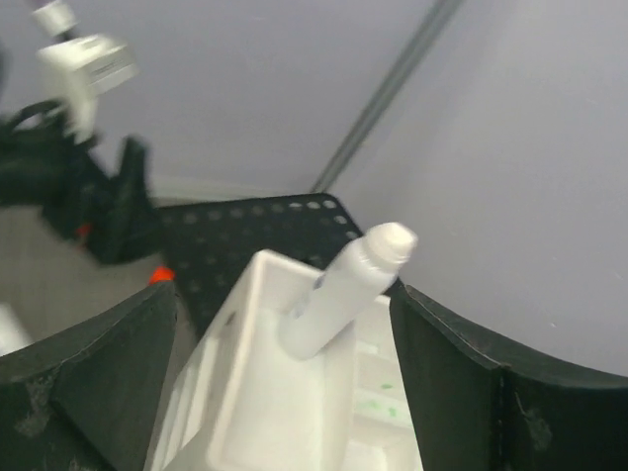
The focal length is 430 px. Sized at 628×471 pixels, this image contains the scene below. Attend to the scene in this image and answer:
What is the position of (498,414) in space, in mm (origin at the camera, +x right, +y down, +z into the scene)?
(32, 31, 75)

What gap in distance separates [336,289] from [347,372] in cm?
7.5

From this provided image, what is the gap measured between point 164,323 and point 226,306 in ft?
0.886

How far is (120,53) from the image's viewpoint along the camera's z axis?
293 mm

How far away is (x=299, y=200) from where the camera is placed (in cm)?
83.1

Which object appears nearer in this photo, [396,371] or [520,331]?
[396,371]

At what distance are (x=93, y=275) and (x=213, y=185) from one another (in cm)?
34.8

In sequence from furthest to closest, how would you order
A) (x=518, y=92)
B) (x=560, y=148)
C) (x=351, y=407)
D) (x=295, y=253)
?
(x=295, y=253) > (x=518, y=92) > (x=560, y=148) > (x=351, y=407)

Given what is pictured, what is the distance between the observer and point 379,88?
0.812 m

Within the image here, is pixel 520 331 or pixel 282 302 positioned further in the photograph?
pixel 520 331

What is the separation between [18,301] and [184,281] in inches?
7.95

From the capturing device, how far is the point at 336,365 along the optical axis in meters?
0.363

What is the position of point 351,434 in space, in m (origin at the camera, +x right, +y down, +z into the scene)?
(0.031, 0.165, 0.351)

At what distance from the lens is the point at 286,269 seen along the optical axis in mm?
367

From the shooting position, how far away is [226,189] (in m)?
0.867

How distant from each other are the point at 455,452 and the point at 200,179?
2.604 feet

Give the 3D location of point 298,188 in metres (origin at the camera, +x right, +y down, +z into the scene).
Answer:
(-0.036, -0.105, 0.959)

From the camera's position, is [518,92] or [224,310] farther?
[518,92]

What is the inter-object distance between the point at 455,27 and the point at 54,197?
2.170 feet

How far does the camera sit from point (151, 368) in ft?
0.390

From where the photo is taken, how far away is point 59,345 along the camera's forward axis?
8.5cm

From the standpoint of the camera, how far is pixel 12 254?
52.0cm

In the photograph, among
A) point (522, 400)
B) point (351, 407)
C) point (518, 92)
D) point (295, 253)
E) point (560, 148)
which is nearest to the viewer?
point (522, 400)
